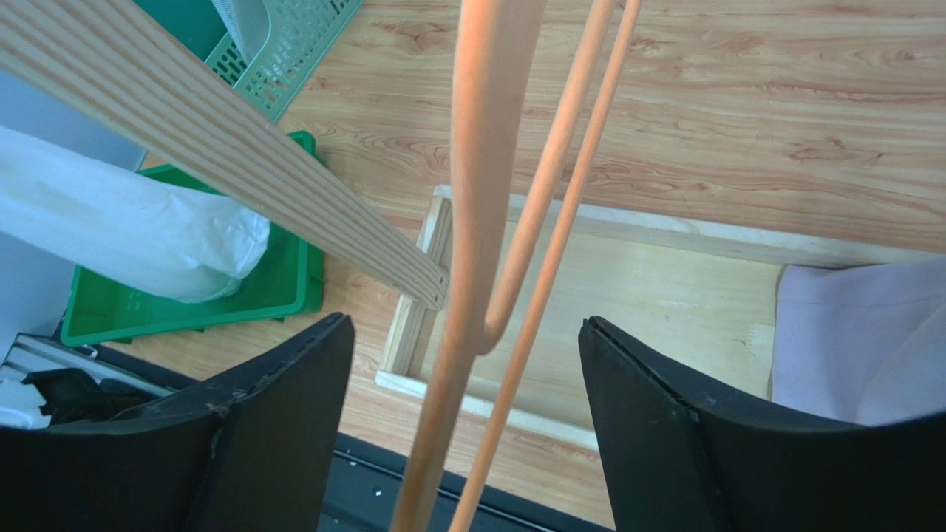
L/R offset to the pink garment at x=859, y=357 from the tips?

34.3 cm to the right

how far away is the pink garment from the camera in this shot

approximately 41.1 cm

